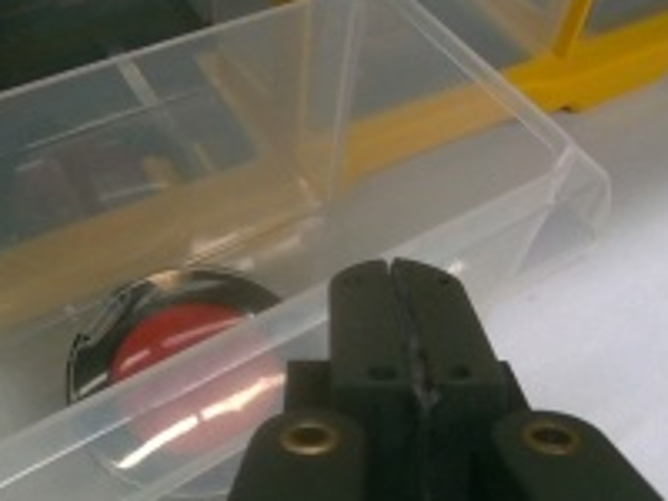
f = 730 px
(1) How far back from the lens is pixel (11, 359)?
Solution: The depth is 0.206 m.
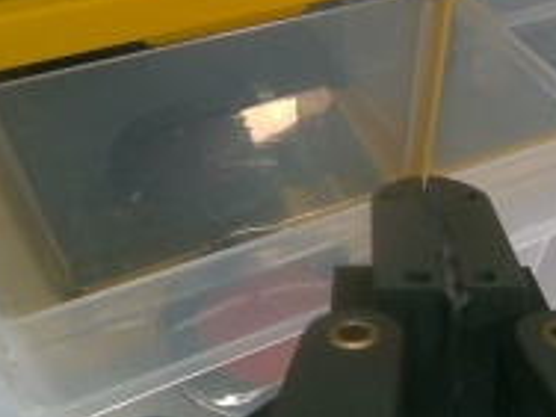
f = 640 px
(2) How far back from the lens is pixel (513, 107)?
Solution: The depth is 0.150 m.
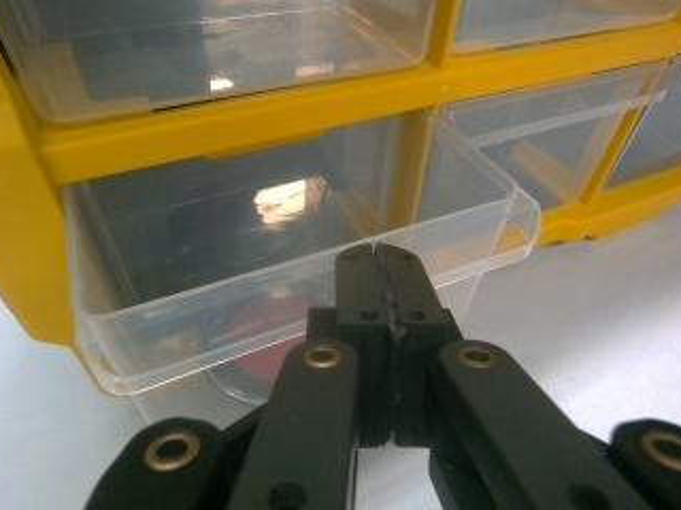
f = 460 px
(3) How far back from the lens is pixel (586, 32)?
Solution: The depth is 0.178 m.
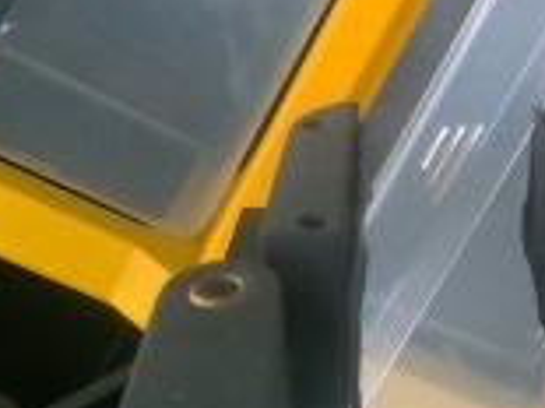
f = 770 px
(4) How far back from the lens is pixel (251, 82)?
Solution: The depth is 0.171 m.
